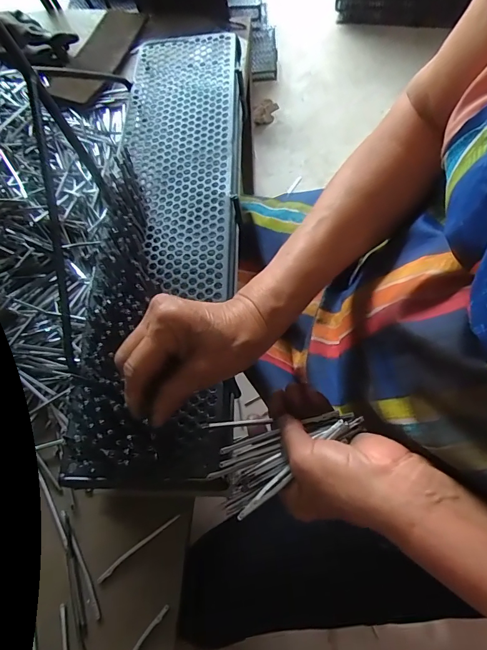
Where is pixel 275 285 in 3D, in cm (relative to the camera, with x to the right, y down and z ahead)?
(2.5, -3.0, 30.7)

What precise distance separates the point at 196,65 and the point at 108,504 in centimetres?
57.6

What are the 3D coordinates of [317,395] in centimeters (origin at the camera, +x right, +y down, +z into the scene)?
(6.2, 5.9, 33.6)

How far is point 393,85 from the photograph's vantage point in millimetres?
1320

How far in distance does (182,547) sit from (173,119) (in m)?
0.507

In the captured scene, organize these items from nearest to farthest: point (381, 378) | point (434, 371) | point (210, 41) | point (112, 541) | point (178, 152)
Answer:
point (434, 371), point (381, 378), point (112, 541), point (178, 152), point (210, 41)

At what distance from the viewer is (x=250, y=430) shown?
13.56 inches

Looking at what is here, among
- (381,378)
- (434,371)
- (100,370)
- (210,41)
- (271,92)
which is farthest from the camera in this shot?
(271,92)

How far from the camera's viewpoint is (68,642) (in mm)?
377

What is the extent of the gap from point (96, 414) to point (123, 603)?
19.9 centimetres

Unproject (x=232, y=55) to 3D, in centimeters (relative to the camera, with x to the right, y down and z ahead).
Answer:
(-1.5, -37.4, 55.6)

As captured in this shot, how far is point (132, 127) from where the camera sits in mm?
516

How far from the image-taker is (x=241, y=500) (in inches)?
11.80

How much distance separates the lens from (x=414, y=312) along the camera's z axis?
266 millimetres

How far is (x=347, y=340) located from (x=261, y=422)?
0.113m

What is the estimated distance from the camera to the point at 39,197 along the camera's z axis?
0.558m

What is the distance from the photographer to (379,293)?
304 millimetres

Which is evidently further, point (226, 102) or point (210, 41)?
point (210, 41)

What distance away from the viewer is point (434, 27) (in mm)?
1347

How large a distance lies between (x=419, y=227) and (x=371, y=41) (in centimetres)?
146.9

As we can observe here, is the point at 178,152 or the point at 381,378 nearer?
the point at 381,378

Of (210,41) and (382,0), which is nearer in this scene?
(210,41)

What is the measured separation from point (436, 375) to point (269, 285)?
132 mm
